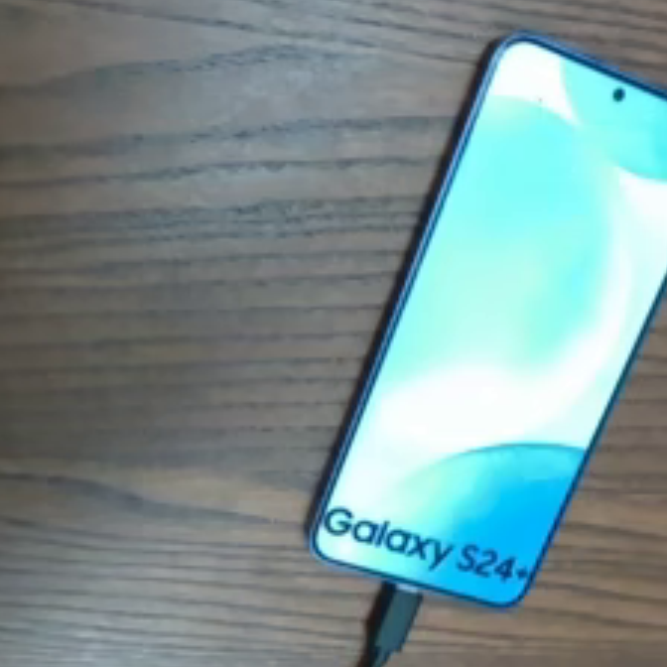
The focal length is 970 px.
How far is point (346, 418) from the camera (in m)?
0.30
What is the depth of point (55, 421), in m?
0.28
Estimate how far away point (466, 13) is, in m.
0.27
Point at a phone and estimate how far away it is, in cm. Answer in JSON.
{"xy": [522, 320], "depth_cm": 28.6}
